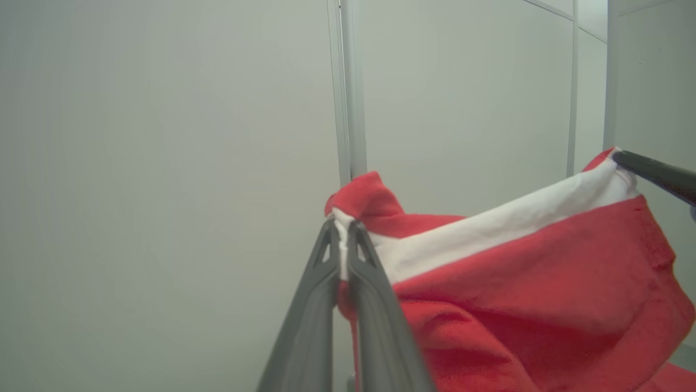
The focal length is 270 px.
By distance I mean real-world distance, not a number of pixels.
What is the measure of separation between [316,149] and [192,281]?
347 millimetres

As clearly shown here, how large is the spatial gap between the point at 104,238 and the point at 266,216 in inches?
10.04

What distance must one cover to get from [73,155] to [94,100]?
3.44 inches

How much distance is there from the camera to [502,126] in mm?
879

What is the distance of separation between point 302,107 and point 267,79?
8.3 centimetres

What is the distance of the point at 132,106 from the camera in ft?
1.336

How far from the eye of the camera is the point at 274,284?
557 mm

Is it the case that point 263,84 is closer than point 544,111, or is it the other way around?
point 263,84

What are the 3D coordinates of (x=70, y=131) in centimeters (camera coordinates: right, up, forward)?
(-40.3, 11.1, 37.0)

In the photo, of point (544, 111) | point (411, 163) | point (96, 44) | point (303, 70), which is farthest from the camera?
point (544, 111)

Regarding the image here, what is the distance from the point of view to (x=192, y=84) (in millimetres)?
444

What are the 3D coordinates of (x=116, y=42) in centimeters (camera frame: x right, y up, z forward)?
(-35.0, 25.1, 38.6)

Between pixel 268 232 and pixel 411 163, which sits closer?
pixel 268 232

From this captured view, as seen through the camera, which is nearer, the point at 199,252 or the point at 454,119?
the point at 199,252

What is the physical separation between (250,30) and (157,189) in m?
0.327

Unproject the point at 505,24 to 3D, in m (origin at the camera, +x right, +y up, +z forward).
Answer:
(0.504, 0.582, 0.824)

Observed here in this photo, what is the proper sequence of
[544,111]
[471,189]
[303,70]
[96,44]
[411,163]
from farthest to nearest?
[544,111] → [471,189] → [411,163] → [303,70] → [96,44]

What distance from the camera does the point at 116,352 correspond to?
16.77 inches

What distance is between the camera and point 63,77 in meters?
0.359

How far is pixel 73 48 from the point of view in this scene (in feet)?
1.184

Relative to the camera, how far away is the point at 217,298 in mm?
503

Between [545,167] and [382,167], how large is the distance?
2.721 ft

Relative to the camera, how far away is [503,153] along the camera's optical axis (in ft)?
2.976
